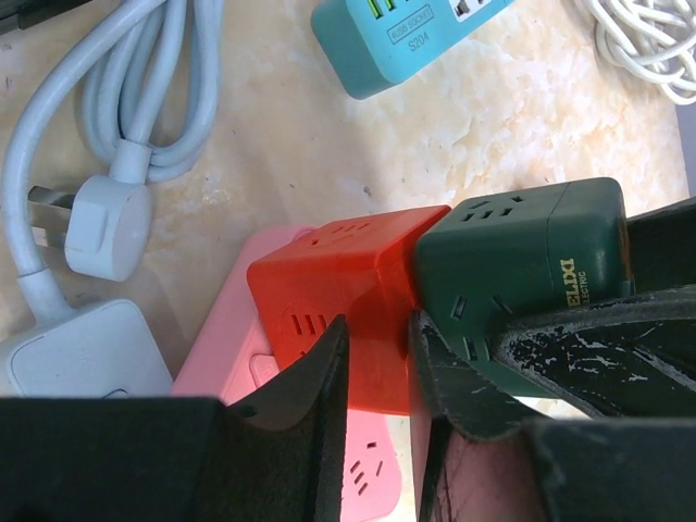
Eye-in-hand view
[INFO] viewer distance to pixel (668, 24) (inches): 14.0
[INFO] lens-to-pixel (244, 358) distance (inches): 6.8
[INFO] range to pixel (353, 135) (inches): 9.8
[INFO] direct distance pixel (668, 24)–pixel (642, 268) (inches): 12.2
